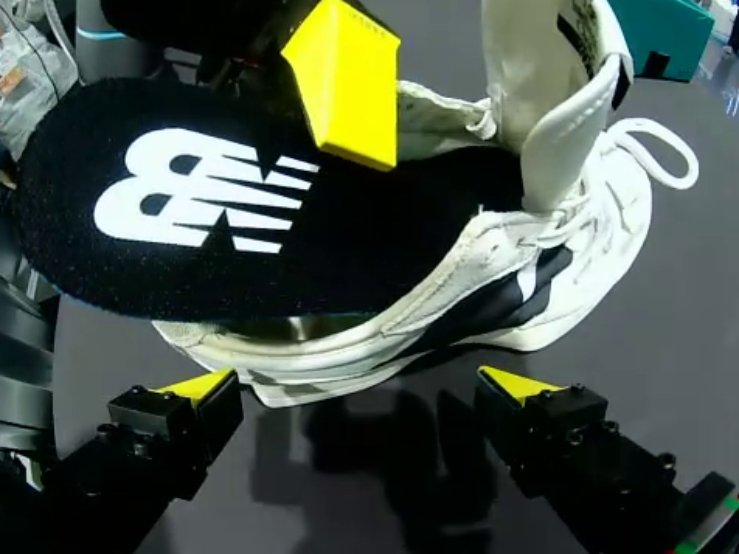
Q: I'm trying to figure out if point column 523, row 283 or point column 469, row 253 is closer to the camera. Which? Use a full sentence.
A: Between point column 523, row 283 and point column 469, row 253, the lens is nearest to point column 469, row 253.
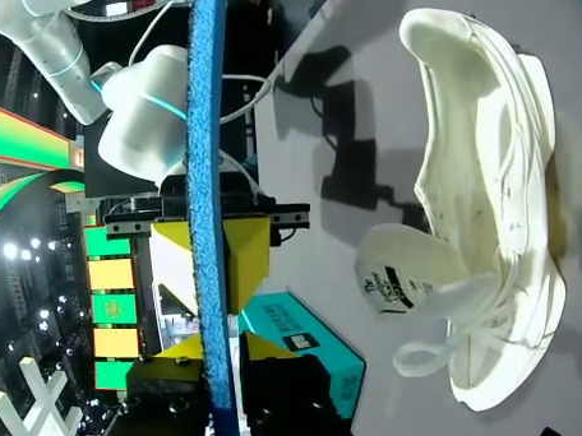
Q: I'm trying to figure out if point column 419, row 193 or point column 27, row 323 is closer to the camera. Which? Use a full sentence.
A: Between point column 419, row 193 and point column 27, row 323, the lens is nearest to point column 419, row 193.
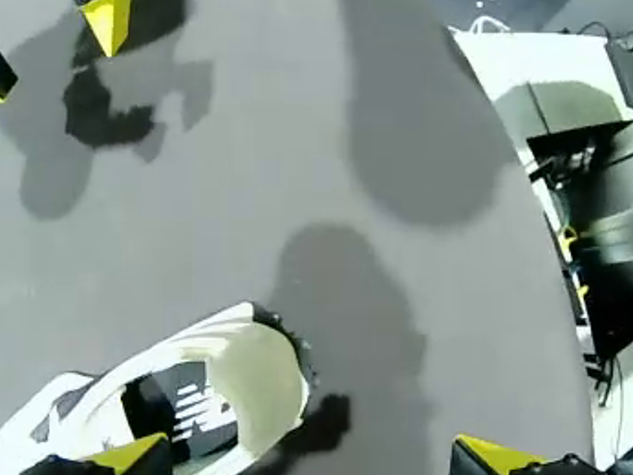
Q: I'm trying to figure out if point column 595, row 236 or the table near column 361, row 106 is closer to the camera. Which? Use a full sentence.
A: Between point column 595, row 236 and the table near column 361, row 106, the lens is nearest to the table near column 361, row 106.
